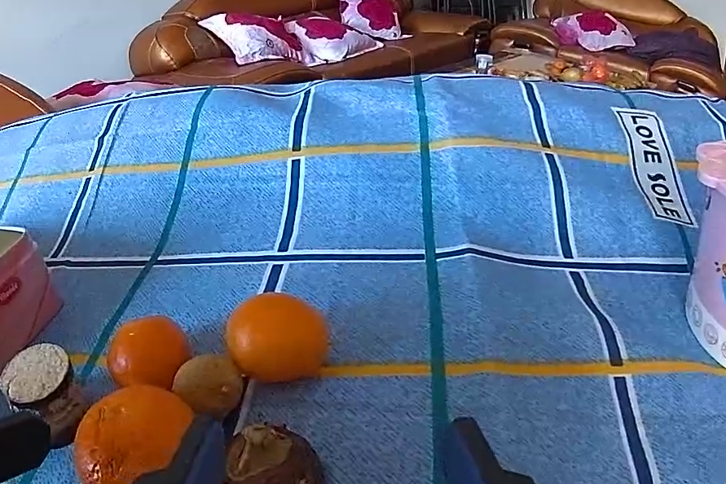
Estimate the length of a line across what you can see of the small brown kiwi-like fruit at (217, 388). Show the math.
Physical size: about 2.6 cm
Endpoints: (186, 361), (237, 406)
Size in the image = sqrt((237 - 186)^2 + (406 - 361)^2) = 68 px
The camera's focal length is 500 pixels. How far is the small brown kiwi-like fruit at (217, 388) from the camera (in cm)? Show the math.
Depth = focal length * physical size / size in the image = 500 * 2.6 / 68 = 19.1 cm
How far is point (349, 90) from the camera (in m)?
0.321
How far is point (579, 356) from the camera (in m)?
0.190
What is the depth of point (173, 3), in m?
2.267
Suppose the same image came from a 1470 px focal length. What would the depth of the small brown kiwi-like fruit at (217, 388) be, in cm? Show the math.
Depth = focal length * physical size / size in the image = 1470 * 2.6 / 68 = 56.2 cm
